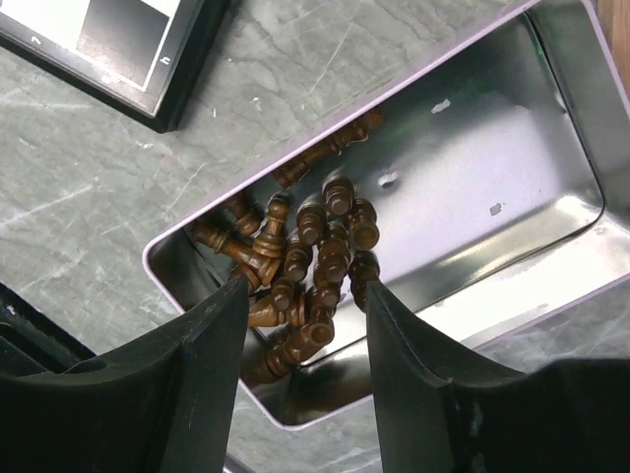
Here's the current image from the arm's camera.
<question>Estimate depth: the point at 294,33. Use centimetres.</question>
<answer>It's 18.8 centimetres away.</answer>
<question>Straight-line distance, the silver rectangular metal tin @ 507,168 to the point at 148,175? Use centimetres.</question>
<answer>They're about 17.7 centimetres apart.</answer>
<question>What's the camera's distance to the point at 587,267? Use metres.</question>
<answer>0.188 metres or so.</answer>
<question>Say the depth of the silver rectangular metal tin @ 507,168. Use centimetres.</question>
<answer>Depth: 20.3 centimetres.</answer>
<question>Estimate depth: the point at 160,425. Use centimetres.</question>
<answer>The point at 160,425 sits about 6.6 centimetres away.</answer>
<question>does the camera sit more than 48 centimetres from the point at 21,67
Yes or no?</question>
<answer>No.</answer>
